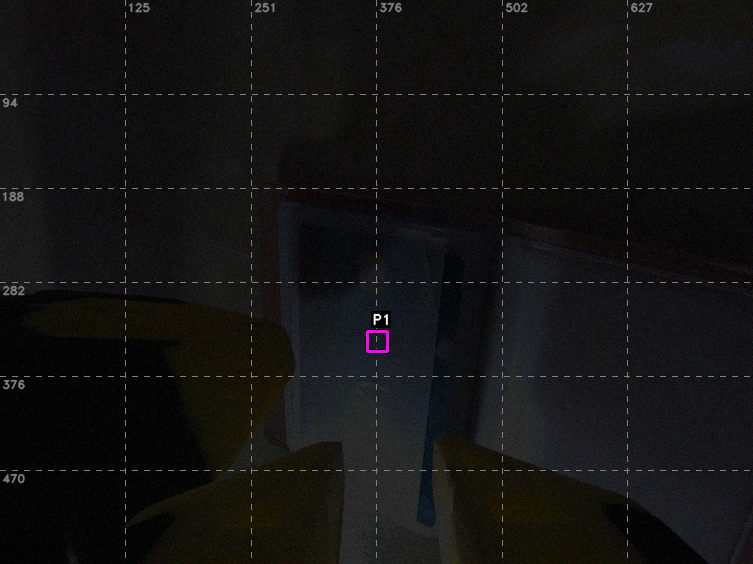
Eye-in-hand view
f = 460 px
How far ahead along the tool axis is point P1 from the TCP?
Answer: 4.3 centimetres
